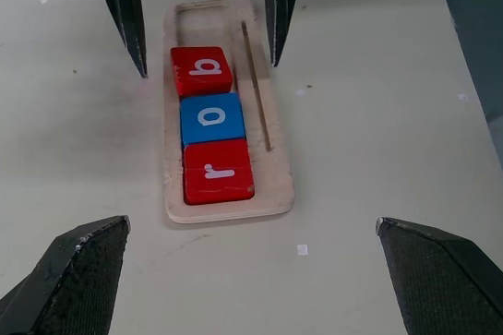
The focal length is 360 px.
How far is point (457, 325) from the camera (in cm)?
6.9
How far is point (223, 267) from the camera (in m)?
0.153
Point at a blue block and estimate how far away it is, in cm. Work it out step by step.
Pixel: (211, 117)
Edges: (181, 122), (242, 113)
Span in pixels = √((242 - 181)² + (122 - 113)²) = 62 px
True span ≈ 3.1 cm
Depth = focal length × true span / span in pixels = 360 × 3.1 / 62 = 18.0 cm
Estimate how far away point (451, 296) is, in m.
0.070
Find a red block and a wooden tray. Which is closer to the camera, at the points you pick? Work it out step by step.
Red block: at (200, 66), depth ≈ 19.7 cm
Wooden tray: at (223, 22), depth ≈ 22.8 cm
Depths: 19.7 < 22.8
Answer: red block
